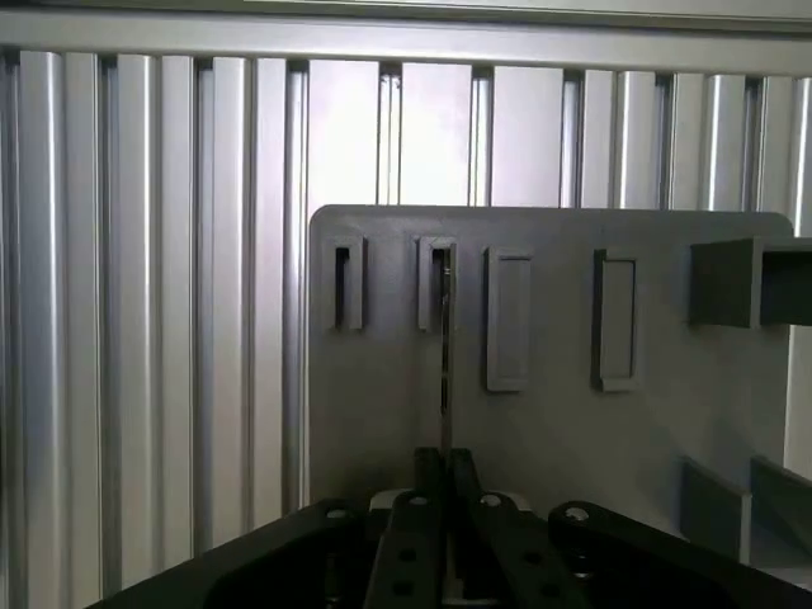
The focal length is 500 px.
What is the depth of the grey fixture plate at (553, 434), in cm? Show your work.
Real size ≈ 20.7 cm
Edges: (309, 363), (785, 374)
Apparent size = √((785 − 309)² + (374 − 363)²) = 476 px
Distance from the camera = focal length × real size ÷ apparent size = 500 × 20.7 ÷ 476 = 21.7 cm
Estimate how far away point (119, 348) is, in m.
0.215
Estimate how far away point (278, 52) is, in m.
0.211
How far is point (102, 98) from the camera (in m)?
0.212
